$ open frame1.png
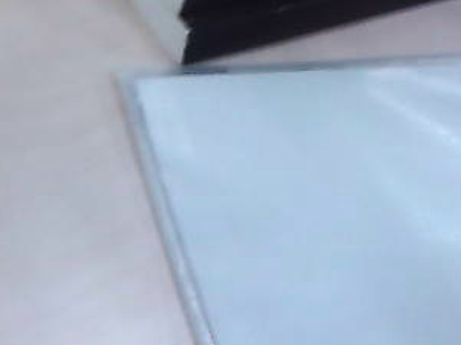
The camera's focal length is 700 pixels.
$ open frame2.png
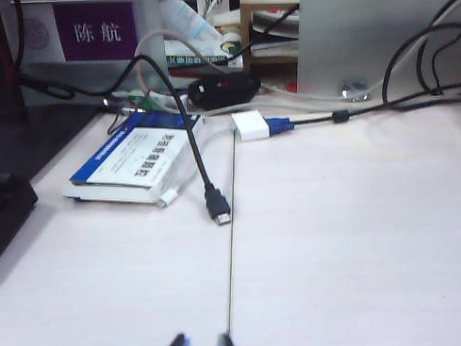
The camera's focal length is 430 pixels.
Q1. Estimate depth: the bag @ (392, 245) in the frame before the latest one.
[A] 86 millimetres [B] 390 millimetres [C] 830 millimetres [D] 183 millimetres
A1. B

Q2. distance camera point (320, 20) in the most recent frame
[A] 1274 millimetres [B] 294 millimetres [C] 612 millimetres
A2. C

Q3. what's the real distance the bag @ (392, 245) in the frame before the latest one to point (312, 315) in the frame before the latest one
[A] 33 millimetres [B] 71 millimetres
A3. B

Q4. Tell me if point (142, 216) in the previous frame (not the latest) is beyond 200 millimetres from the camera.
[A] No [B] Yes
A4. B

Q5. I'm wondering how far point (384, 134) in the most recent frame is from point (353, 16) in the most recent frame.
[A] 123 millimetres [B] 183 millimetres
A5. B

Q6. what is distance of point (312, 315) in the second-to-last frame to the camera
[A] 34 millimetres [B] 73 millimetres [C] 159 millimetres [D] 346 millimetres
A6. D

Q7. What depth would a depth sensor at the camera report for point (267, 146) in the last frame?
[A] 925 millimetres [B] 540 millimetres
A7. B

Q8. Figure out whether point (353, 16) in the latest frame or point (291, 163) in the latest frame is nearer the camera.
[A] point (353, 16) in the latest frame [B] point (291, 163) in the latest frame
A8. B

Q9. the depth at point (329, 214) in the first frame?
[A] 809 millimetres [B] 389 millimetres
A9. B

